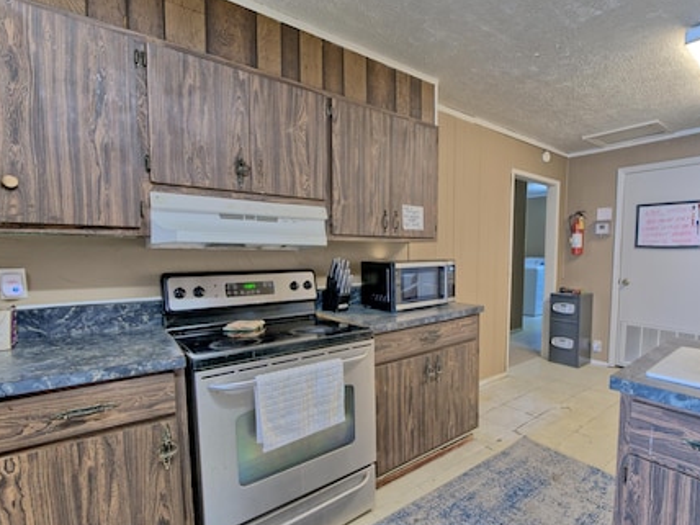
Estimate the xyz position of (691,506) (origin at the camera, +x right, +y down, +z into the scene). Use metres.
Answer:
(0.93, 0.66, 0.86)

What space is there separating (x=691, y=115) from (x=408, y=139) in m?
2.44

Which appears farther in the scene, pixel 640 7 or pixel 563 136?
pixel 563 136

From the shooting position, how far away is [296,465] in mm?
1616

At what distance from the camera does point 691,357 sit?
112 cm

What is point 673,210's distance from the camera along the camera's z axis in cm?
320

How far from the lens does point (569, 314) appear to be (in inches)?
146

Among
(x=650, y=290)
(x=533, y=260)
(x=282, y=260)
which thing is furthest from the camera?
(x=533, y=260)

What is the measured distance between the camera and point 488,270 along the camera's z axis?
332 cm

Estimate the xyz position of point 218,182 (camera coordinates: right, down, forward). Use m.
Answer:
(-0.54, -0.34, 1.80)

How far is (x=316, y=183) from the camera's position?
6.68 ft

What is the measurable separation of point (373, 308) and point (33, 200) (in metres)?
1.55

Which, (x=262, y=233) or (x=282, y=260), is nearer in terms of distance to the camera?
(x=262, y=233)

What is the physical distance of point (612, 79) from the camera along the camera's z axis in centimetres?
228

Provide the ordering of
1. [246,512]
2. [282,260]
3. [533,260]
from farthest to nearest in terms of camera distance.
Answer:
[533,260] → [282,260] → [246,512]

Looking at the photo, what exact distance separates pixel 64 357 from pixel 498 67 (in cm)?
252

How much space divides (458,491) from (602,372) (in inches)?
104

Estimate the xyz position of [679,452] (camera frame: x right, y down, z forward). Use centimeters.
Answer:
(90, 52, 89)

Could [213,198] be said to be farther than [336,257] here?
No

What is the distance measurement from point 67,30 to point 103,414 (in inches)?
51.8

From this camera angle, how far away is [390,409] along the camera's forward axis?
1960 mm

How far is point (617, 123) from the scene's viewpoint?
3030 millimetres

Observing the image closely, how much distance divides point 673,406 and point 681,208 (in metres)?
3.29
